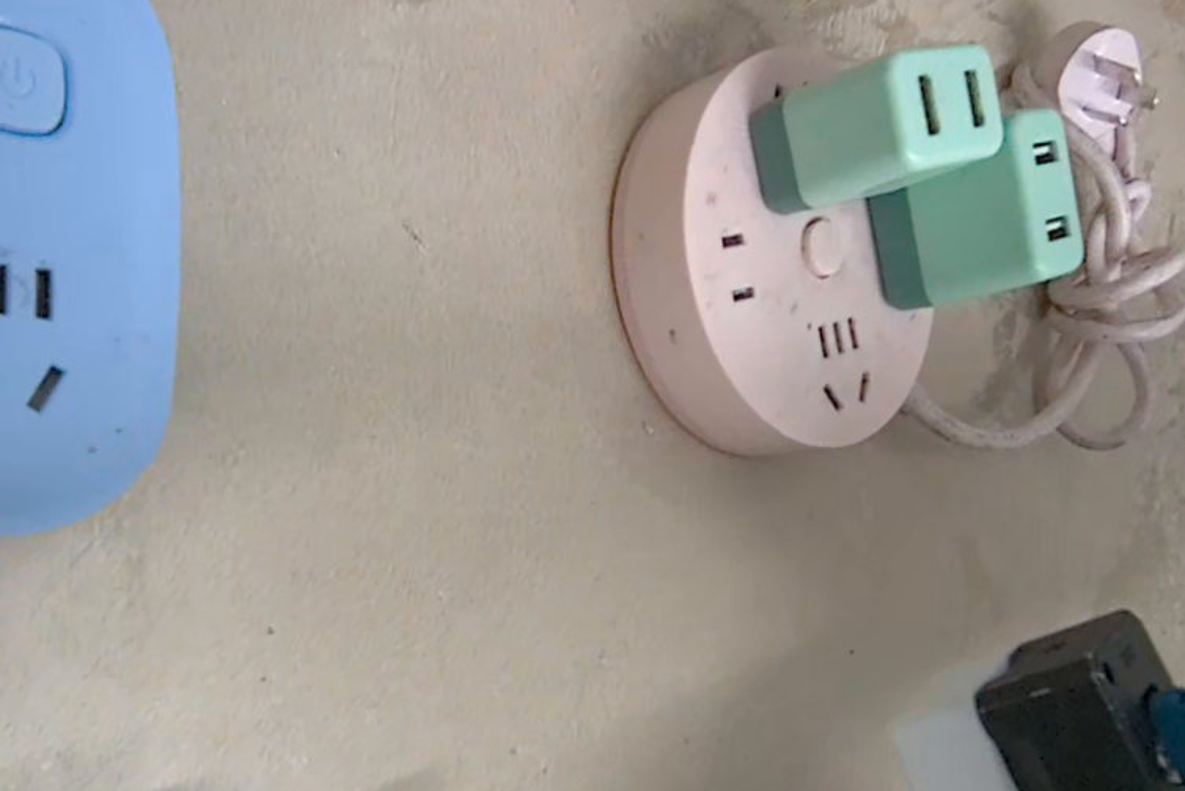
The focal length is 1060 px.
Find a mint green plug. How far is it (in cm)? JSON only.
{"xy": [896, 120], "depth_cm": 24.7}
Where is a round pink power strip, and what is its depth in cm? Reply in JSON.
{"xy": [780, 356], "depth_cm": 27.1}
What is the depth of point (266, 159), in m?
0.211
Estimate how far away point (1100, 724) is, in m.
0.190
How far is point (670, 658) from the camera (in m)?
0.277
